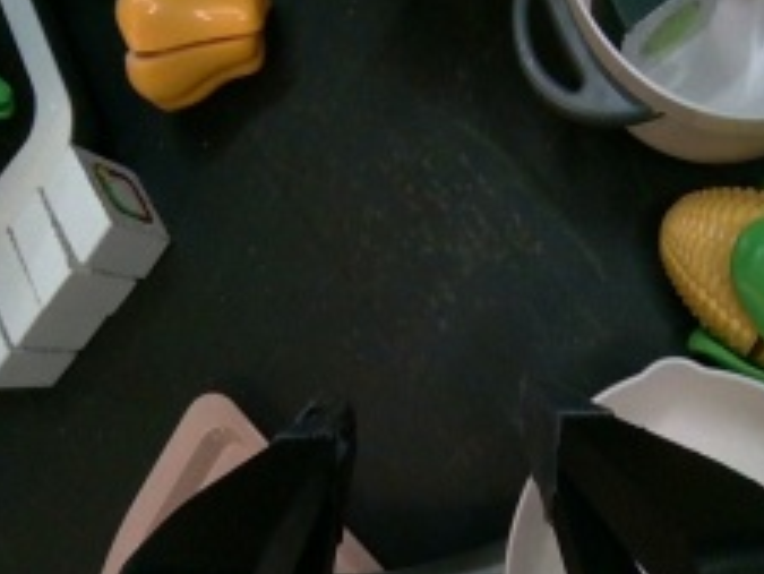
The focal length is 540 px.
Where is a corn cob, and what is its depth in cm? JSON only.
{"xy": [752, 253], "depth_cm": 15.2}
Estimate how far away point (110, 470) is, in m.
0.27
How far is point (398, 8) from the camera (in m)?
0.23
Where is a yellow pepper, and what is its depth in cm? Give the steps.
Position in the image: (188, 22)
Opposite edges: (117, 22), (263, 22)
Size in pixels = 263 - 117 = 146 px
Real size ≈ 6.2 cm
Distance = focal length · real size / size in pixels = 540 · 6.2 / 146 = 22.9 cm
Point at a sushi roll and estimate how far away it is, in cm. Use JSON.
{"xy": [117, 208], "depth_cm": 24.5}
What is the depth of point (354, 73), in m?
0.24
